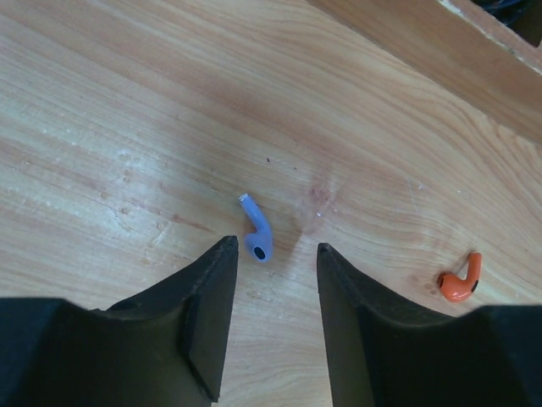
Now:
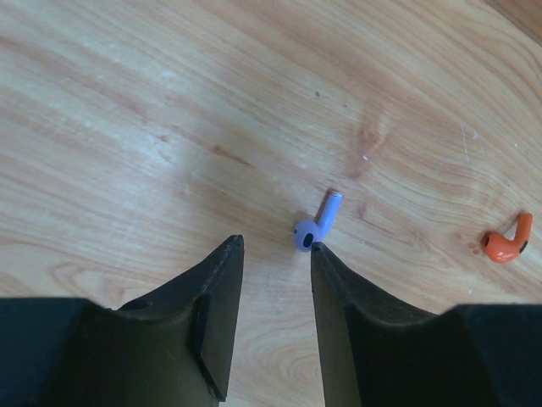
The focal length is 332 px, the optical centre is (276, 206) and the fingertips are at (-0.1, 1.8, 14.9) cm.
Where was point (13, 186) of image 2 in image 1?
out of view
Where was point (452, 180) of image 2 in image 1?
[403, 227]
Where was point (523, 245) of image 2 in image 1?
[474, 285]
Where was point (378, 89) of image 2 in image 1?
[325, 151]
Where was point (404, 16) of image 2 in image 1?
[343, 86]
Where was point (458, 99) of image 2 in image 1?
[401, 155]
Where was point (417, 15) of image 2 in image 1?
[354, 84]
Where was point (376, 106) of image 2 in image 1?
[324, 166]
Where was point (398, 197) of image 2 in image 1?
[353, 247]
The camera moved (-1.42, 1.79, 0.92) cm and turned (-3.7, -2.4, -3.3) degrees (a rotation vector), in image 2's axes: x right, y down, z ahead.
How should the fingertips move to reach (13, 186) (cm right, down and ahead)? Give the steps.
In image 1: out of view, so can't triangulate
Estimated depth ≈ 13.7 cm
Right of the camera ≈ -11.0 cm
Down from the camera ≈ -0.9 cm
Offset = (right, down, depth) - fingertips = (-11.0, -0.9, 13.7) - (-0.1, 1.8, 14.9) = (-10.9, -2.7, -1.2) cm
Between the fingers? no
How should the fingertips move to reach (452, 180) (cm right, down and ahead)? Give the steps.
In image 1: (403, 227)
Lens distortion: small
Corrected for the turn = (403, 227) rotated by (3.7, 2.4, 3.3) degrees = (418, 213)
Shift in x = 418 - 452 = -34 px
Pixels from centre = 418 - 276 = 142 px
Depth = (focal length × move right - pixels from centre × move ahead) / shift = (332 × (-1.42) - 142 × 0.92) / (-34) = (-471.44 - 130.64) / (-34) = -602.08 / (-34) = 17.7 cm
Right of the camera = (x - centre x) × depth / focal length = (452 - 276) × 17.7 / 332 = 9.4 cm
Down from the camera = (y - centre y) × depth / focal length = (180 - 206) × 17.7 / 332 = -1.4 cm
Offset = (right, down, depth) - fingertips = (9.4, -1.4, 17.7) - (-0.1, 1.8, 14.9) = (9.5, -3.2, 2.8) cm
Between the fingers? no
